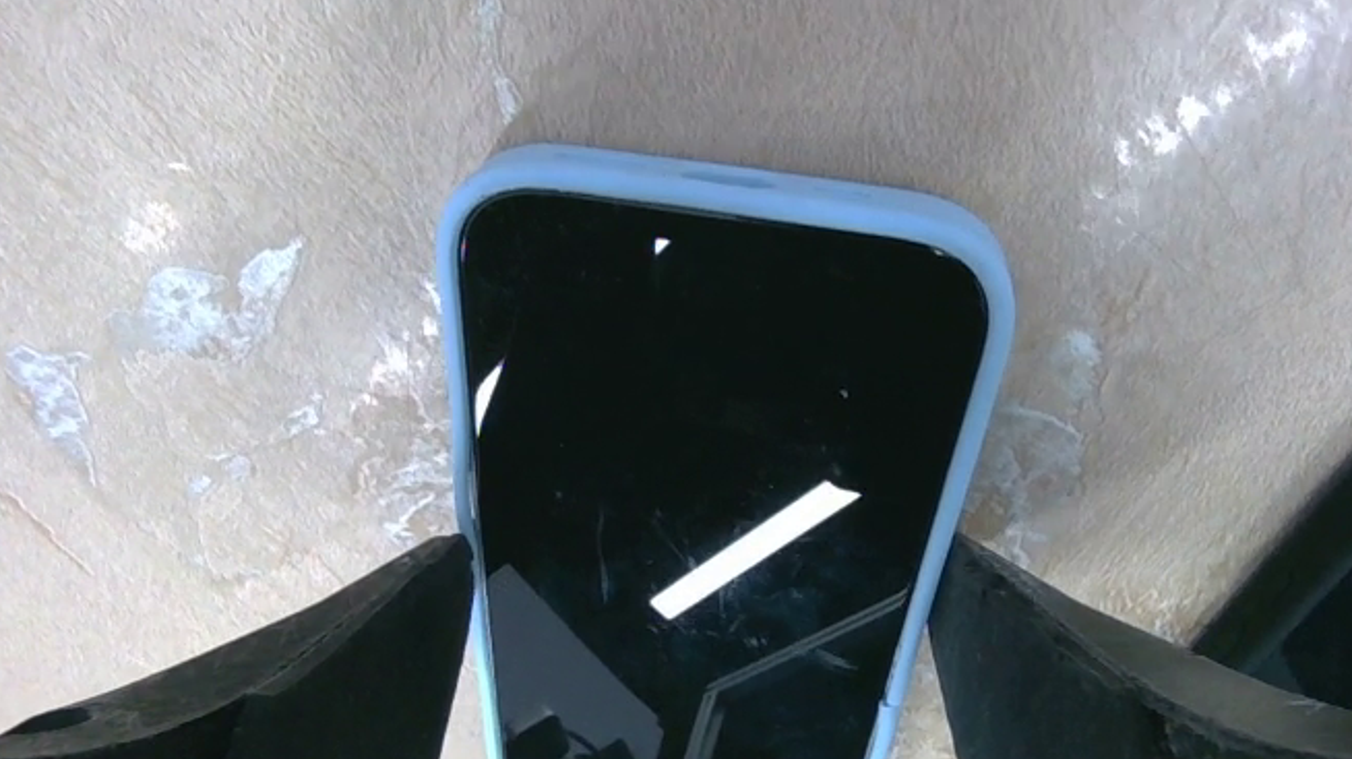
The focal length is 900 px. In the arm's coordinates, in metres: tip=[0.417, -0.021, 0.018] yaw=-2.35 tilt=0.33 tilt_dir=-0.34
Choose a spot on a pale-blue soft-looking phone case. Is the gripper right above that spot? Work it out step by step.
Pale-blue soft-looking phone case: pixel (621, 176)
Spot straight below the gripper: (689, 601)
Offset right in the image ≈ -0.008 m
Offset up in the image ≈ 0.069 m
Image right, in the arm's axes = (cos(yaw), sin(yaw)) = (cos(-2.35), sin(-2.35)) = (-0.703, -0.711)
Image up, in the arm's axes = (-sin(yaw), cos(yaw)) = (0.711, -0.703)
Move = offset right × image right + offset up × image up = -0.008 × (-0.703, -0.711) + 0.069 × (0.711, -0.703) = (0.055, -0.043) m
New position = tip + move = (0.417, -0.021) + (0.055, -0.043) = (0.472, -0.064) m
Distance to move = √(0.055² + (-0.043)²) = 0.070 m
Lined up (within 0.02 m)? 0.070 ≥ 0.02, so no
